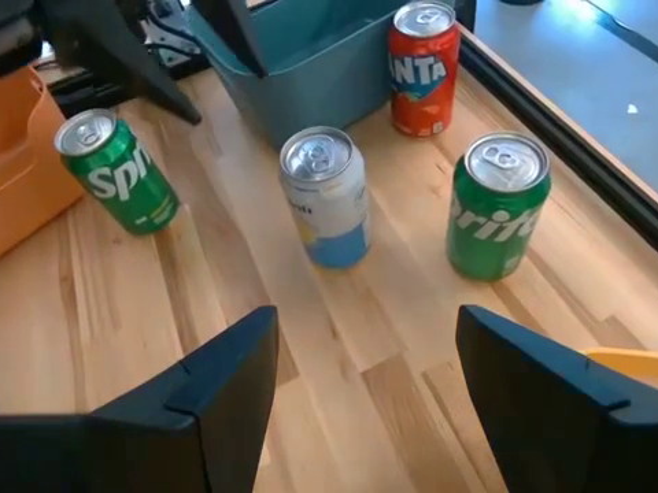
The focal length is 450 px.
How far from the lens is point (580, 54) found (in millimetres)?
1745

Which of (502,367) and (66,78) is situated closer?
(502,367)

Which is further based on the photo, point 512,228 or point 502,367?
point 512,228

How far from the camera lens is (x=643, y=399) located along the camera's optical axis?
0.06 metres

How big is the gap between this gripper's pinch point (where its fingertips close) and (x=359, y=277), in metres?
0.30

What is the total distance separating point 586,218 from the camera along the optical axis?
1.326 ft

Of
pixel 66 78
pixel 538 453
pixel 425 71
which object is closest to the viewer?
pixel 538 453

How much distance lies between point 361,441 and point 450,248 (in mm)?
171

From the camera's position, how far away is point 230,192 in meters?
0.48

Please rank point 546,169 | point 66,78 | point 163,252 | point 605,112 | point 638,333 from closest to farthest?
point 546,169
point 638,333
point 163,252
point 66,78
point 605,112

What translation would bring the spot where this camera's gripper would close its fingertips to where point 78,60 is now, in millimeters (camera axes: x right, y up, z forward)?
(-147, 119, 131)

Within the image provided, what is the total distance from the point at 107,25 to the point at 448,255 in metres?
0.30

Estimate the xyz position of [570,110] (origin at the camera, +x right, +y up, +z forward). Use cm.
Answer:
(87.7, 49.5, 159.6)

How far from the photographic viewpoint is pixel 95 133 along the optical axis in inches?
14.86

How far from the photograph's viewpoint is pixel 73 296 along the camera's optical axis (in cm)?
44.2

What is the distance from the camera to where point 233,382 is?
71 mm

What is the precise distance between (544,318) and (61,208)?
504 millimetres

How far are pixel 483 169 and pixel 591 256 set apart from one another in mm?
163

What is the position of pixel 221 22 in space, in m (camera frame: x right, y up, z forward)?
(-0.066, 0.136, 0.270)

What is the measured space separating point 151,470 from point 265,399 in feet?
0.15

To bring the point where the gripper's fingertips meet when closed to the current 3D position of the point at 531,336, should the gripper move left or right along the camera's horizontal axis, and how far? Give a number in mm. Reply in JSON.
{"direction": "right", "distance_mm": 28}

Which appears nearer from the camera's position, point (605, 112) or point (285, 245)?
point (285, 245)

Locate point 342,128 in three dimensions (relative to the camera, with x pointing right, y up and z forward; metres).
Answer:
(0.015, 0.133, 0.499)

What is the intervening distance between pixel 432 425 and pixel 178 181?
0.37 metres

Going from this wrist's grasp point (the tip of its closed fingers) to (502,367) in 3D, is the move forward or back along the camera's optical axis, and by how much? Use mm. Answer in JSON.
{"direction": "back", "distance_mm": 26}

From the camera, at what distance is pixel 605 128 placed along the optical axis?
153.1cm

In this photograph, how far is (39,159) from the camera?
43.8cm
